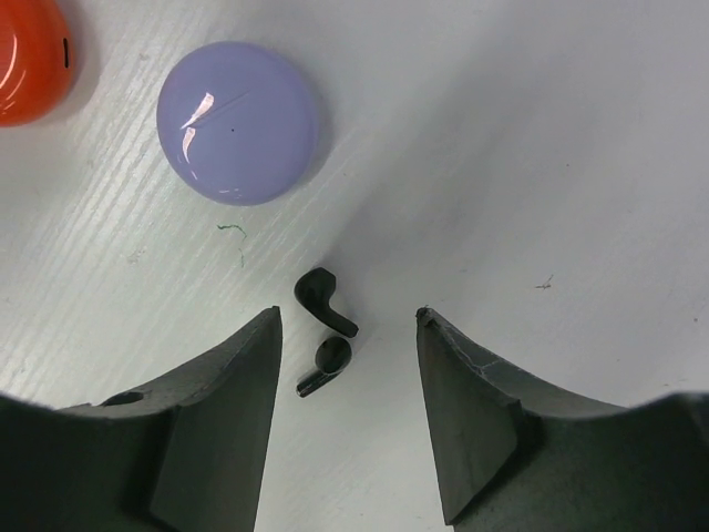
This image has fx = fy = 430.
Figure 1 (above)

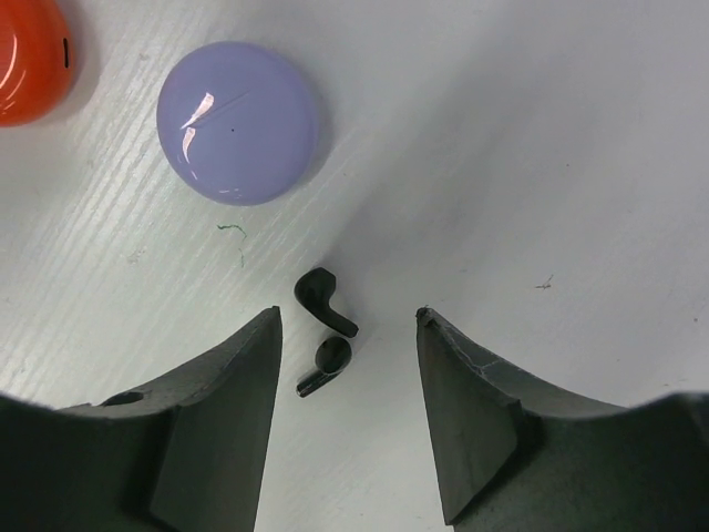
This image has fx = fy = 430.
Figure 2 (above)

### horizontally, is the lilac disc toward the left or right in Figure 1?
left

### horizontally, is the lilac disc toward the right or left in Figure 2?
left

